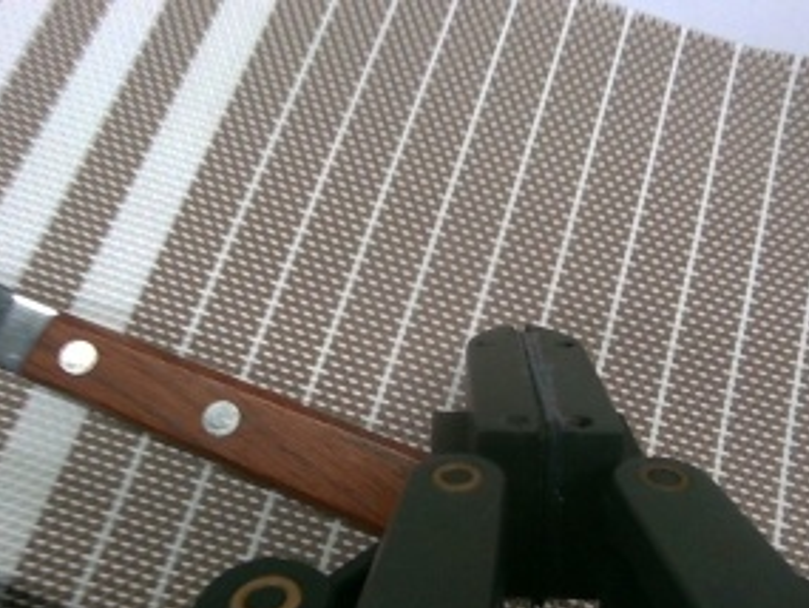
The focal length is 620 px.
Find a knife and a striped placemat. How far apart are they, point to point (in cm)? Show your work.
Knife: pixel (288, 447), depth ≈ 10.5 cm
Striped placemat: pixel (305, 186), depth ≈ 12.6 cm
Offset across the image ≈ 5.0 cm
Depth offset = 12.6 − 10.5 = 2.1 cm
Straight-line distance = √(offset across the image² + depth offset²) = √(5.0² + 2.1²) = 5.4 cm
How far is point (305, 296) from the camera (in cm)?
12.1
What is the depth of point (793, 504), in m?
0.117
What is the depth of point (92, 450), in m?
0.111
